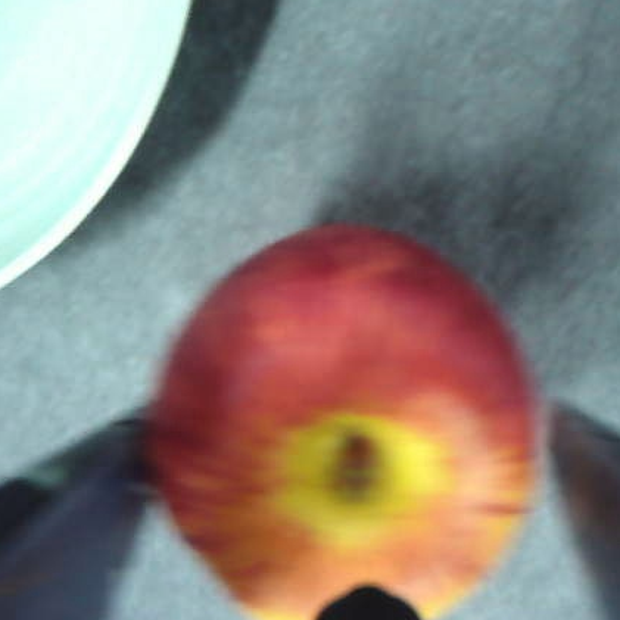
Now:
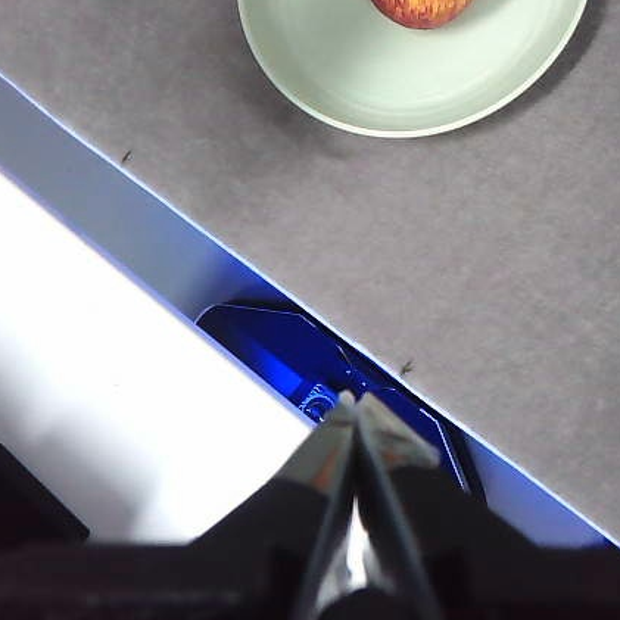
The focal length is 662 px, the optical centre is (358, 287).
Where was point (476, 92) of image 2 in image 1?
[52, 165]
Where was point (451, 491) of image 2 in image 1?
on the gripper
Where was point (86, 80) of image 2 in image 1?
out of view
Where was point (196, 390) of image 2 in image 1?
out of view
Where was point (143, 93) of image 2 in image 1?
out of view
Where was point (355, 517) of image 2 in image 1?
moved
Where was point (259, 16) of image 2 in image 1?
out of view
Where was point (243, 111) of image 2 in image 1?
out of view
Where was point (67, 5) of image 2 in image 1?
out of view
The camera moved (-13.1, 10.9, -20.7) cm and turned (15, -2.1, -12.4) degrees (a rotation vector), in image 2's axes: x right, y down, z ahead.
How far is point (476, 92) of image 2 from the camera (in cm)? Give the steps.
Match in image 1: (52, 165)
Lens distortion: small
Without the rotation = (52, 165) rotated by (-15, 2.1, 12.4) degrees = (102, 281)
Disparity in x = 102 - 476 = -374 px
Pixels from centre = 102 - 358 = -256 px
Depth = (focal length · move right - pixels from centre · move ahead) / disparity = (662 · (-13.1) - (-256) · (-20.7)) / (-374) = (-8672.2 - 5299.2) / (-374) = -13971.4 / (-374) = 37.4 cm
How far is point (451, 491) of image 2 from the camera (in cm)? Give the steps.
Match in image 1: it moves with the camera, so can't triangulate
Depth ≈ 9.4 cm
